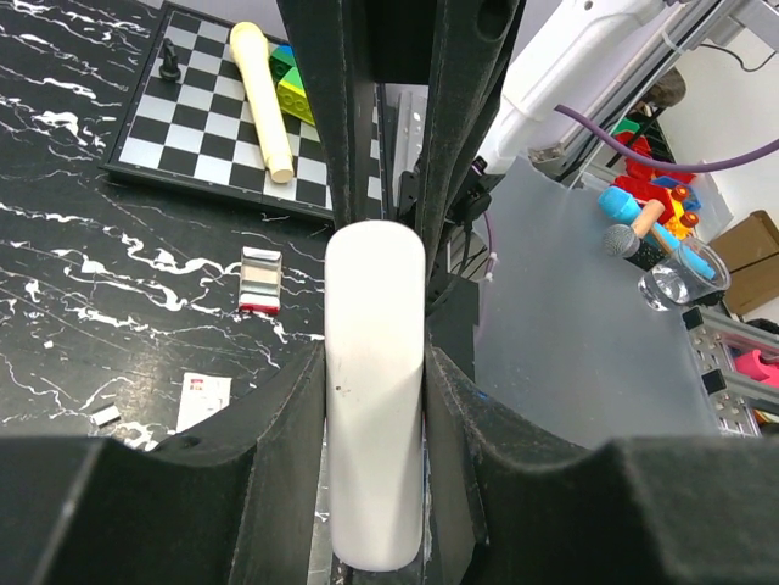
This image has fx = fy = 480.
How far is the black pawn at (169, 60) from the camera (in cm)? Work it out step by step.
Real size ≈ 4.7 cm
Edges: (169, 39), (169, 81)
Apparent size = 81 − 39 = 42 px
Depth = focal length × real size / apparent size = 480 × 4.7 / 42 = 53.7 cm
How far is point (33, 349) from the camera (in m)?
0.375
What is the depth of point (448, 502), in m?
0.094
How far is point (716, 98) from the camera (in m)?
2.726
